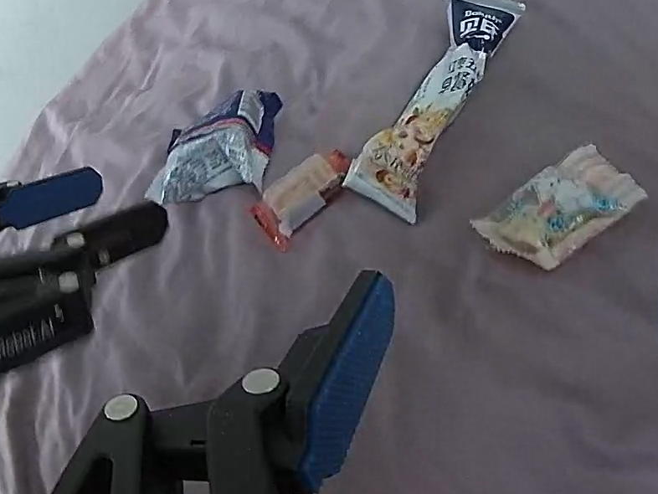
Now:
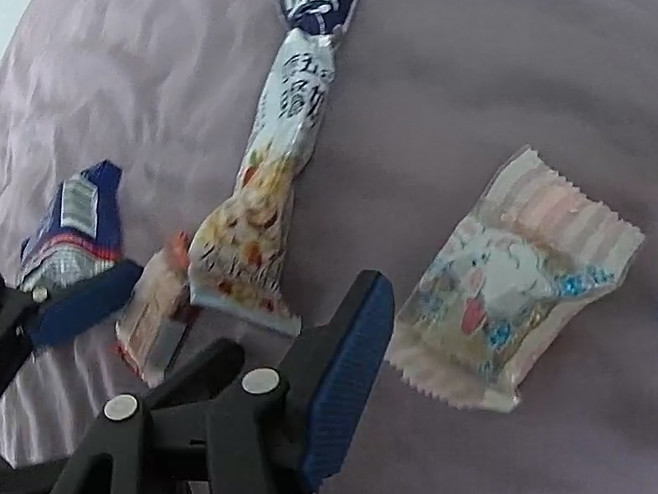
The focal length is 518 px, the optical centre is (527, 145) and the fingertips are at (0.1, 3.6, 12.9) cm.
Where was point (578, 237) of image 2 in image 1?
[611, 187]
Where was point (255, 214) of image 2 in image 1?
[420, 134]
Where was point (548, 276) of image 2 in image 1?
[592, 197]
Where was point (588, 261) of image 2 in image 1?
[614, 197]
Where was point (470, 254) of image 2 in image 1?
[549, 180]
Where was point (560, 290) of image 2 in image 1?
[597, 206]
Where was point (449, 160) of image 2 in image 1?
[541, 138]
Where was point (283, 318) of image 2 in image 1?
[410, 206]
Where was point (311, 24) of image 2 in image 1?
[475, 44]
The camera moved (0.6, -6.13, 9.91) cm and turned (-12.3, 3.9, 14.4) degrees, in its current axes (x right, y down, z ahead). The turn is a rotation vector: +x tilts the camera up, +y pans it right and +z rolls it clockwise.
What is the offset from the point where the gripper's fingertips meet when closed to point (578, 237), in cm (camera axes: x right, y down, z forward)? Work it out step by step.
Match in image 1: (611, 187)
Lens distortion: small
Without the rotation = (611, 187) rotated by (12.3, -3.9, -14.4) degrees = (570, 59)
Disparity in y = 59 - 237 = -178 px
Pixels from centre = 59 - 145 = -86 px
Depth = (focal length * move down - pixels from centre * move ahead) / disparity = (518 * (-6.13) - (-86) * 9.91) / (-178) = (-3175.34 - (-852.26)) / (-178) = -2323.08 / (-178) = 13.1 cm
Right of the camera = (x - centre x) * depth / focal length = (578 - 527) * 13.1 / 518 = 1.3 cm
Down from the camera = (y - centre y) * depth / focal length = (237 - 145) * 13.1 / 518 = 2.3 cm
Offset = (right, down, depth) - fingertips = (1.3, 2.3, 13.1) - (0.1, 3.6, 12.9) = (1.2, -1.3, 0.2) cm
Between the fingers? maybe
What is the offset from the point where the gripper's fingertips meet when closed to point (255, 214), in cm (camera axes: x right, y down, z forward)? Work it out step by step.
Match in image 1: (420, 134)
Lens distortion: significant, but it mostly cancels in the depth
Without the rotation = (420, 134) rotated by (12.3, -3.9, -14.4) degrees = (366, 54)
Disparity in y = 54 - 214 = -160 px
Pixels from centre = 54 - 145 = -91 px
Depth = (focal length * move down - pixels from centre * move ahead) / disparity = (518 * (-6.13) - (-91) * 9.91) / (-160) = (-3175.34 - (-901.81)) / (-160) = -2273.53 / (-160) = 14.2 cm
Right of the camera: about -8.3 cm
Down from the camera: about 2.1 cm
Offset = (right, down, depth) - fingertips = (-8.3, 2.1, 14.2) - (0.1, 3.6, 12.9) = (-8.4, -1.5, 1.3) cm
Between the fingers? no
